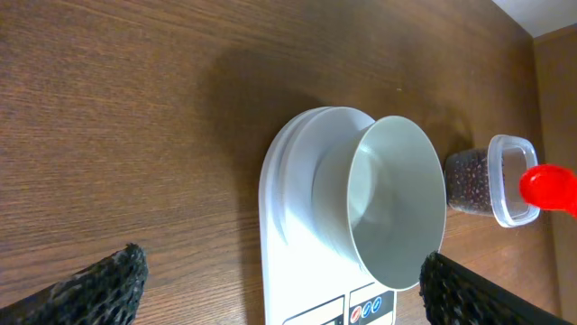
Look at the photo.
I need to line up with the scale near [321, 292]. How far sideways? right: 2.7 cm
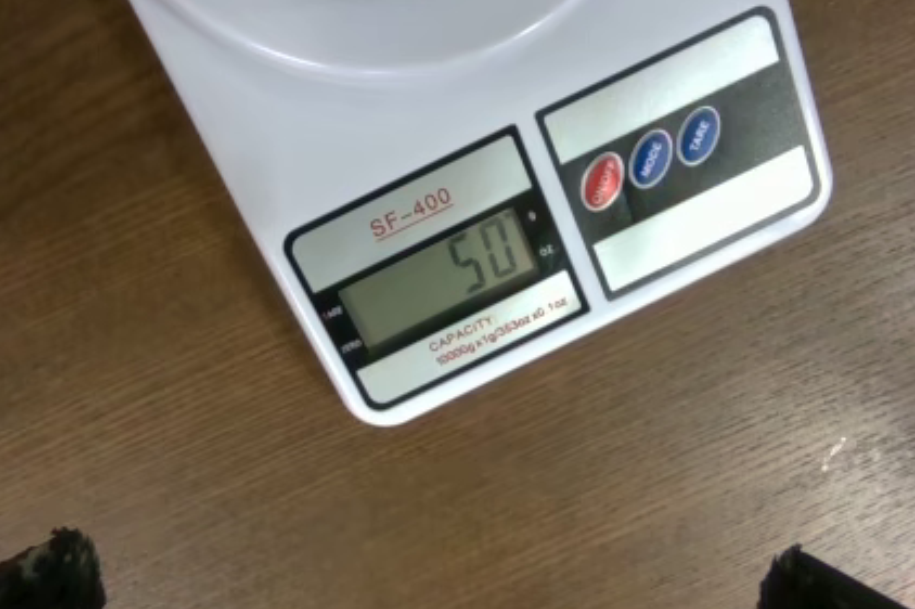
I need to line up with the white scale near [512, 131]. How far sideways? right: 1.8 cm
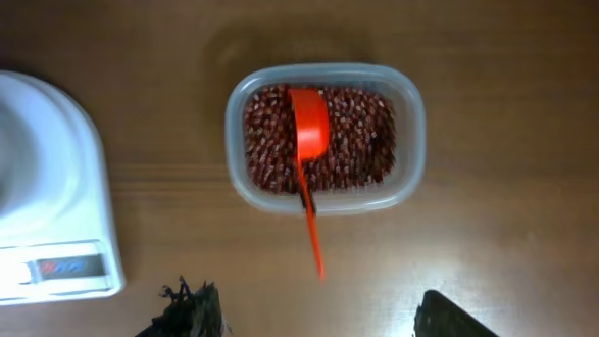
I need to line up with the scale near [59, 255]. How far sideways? left: 26.1 cm
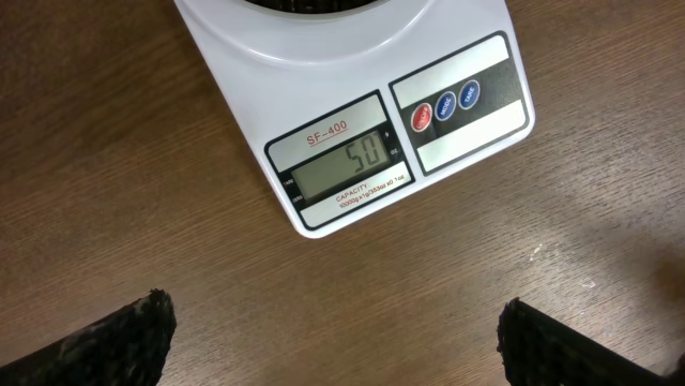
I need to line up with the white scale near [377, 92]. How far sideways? right: 1.8 cm
